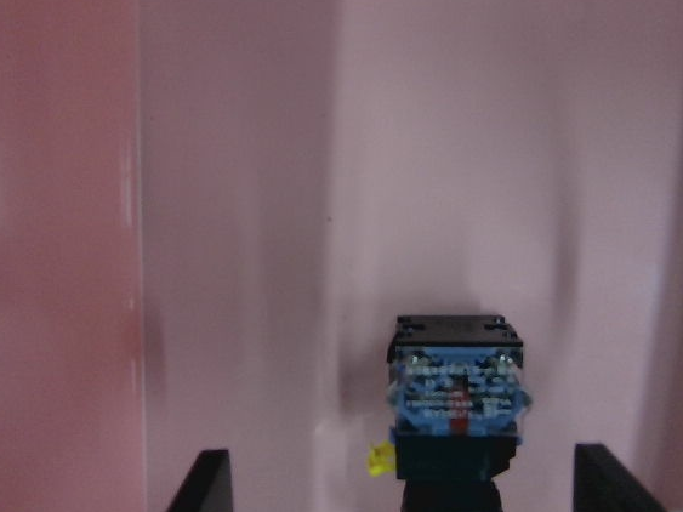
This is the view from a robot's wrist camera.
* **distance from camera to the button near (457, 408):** 5.5 in.
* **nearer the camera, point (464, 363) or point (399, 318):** Point (464, 363).
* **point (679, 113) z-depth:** 5.9 in.
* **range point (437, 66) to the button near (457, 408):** 3.6 in.
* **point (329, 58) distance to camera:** 6.2 in.
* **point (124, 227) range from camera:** 6.6 in.
